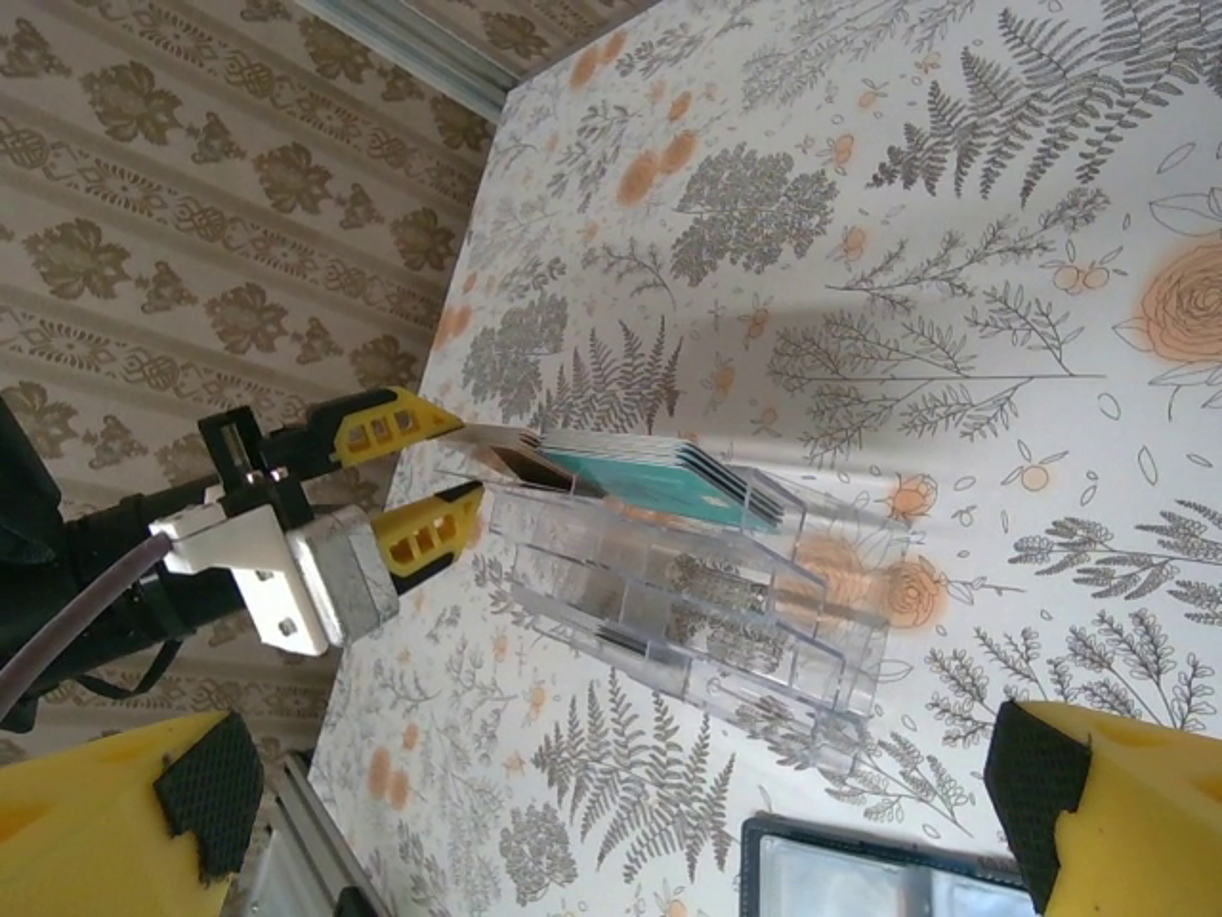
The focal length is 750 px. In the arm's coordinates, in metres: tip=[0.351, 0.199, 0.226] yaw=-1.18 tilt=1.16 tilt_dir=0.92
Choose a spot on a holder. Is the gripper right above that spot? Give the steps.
Holder: at (709, 595)
Going straight down, the gripper lands at: (1165, 785)
Gap right in the image: about -0.170 m
Gap up in the image: about 0.097 m
Image right, in the arm's axes = (cos(yaw), sin(yaw)) = (cos(-1.18), sin(-1.18)) = (0.381, -0.925)
Image up, in the arm's axes = (-sin(yaw), cos(yaw)) = (0.925, 0.381)
Move = gap right * image right + gap up * image up = -0.170 * (0.381, -0.925) + 0.097 * (0.925, 0.381) = (0.025, 0.194) m
Goal = tip + move = (0.351, 0.199) + (0.025, 0.194) = (0.376, 0.393) m
Distance to move = sqrt(0.025^2 + 0.194^2) = 0.196 m
Lined up (within 0.02 m)? 0.196 >= 0.02, so no
